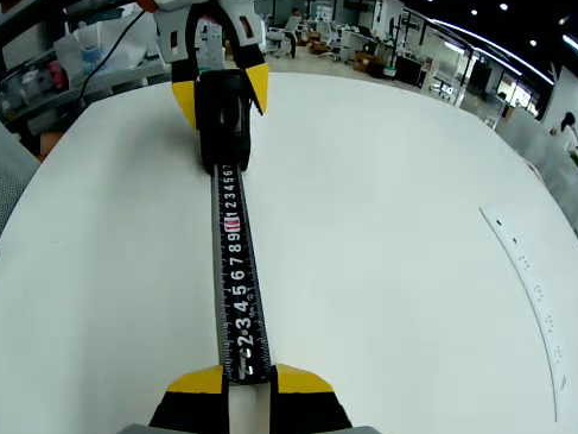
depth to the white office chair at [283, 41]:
3.284 m
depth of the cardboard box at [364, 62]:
3.139 m
